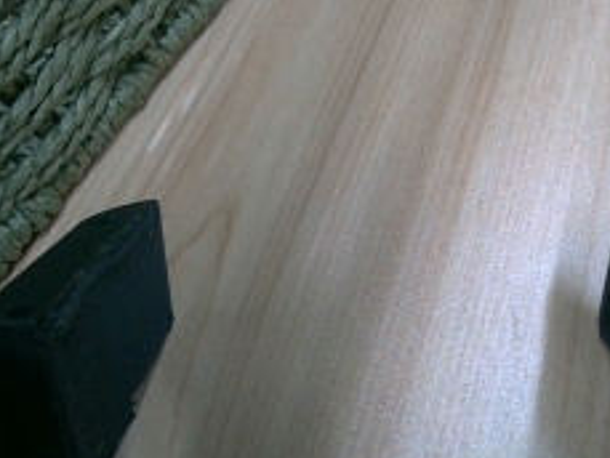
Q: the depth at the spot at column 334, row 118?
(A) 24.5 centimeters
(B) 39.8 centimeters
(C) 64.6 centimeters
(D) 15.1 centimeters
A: D
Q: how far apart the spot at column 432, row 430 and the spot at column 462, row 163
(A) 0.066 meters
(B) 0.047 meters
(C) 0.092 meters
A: A
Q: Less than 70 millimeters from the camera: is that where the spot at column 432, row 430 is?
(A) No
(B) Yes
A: A
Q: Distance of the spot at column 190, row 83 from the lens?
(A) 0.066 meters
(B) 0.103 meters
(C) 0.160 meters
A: C
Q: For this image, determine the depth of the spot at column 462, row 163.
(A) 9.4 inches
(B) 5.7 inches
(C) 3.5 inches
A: B
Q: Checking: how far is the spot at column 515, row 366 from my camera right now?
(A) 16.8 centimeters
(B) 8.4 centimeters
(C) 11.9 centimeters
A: C
